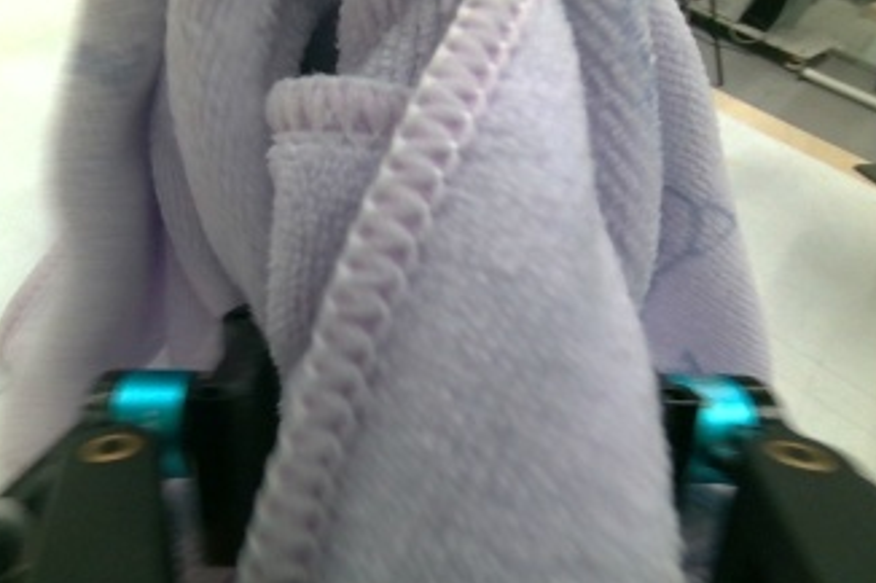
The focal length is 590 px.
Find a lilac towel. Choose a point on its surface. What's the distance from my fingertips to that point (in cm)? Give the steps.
Where the fingertips would meet: pixel (407, 355), depth ~ 11.4 cm
Lilac towel: pixel (455, 208), depth ~ 5.8 cm
Forward = object depth - fingertip depth = 5.8 - 11.4 = -5.6 cm
Right of the fingertips ~ 0.0 cm
Down from the fingertips ~ -1.8 cm
Total distance = sqrt(forward**2 + right**2 + down**2) = sqrt((-5.6)**2 + 0.0**2 + (-1.8)**2) = 5.9 cm
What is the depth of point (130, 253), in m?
0.103
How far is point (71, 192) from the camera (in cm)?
9.9
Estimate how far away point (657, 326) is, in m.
0.112
